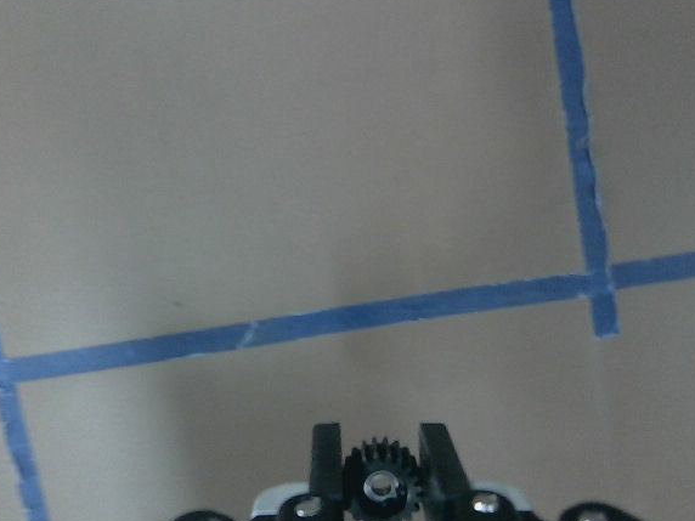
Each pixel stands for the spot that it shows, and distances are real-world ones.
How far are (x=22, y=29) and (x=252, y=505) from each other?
0.216m

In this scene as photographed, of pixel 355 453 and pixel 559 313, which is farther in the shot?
pixel 559 313

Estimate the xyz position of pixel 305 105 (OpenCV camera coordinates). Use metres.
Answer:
(-0.017, -0.062, 0.222)

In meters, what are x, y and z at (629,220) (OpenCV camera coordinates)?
(0.113, -0.016, 0.228)

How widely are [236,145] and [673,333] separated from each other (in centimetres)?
19.3

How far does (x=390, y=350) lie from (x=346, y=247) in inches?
1.83

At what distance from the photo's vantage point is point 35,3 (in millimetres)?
217

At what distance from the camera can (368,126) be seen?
0.223 m

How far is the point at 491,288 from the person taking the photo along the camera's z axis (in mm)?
231

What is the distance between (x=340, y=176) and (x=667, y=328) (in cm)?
14.7

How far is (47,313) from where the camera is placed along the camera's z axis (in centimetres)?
23.1

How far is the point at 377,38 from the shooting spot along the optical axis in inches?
8.64

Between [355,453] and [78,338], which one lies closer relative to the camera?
[355,453]

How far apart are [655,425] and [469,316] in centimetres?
9.1

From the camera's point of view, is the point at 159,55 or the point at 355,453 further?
the point at 159,55

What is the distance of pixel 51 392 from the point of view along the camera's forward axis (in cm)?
23.5

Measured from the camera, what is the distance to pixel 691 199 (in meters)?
0.227

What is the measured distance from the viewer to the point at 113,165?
0.225 meters

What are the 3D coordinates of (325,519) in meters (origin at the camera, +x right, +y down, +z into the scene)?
(-0.004, 0.050, 0.109)

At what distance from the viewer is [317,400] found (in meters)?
0.236

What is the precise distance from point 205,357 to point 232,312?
22mm
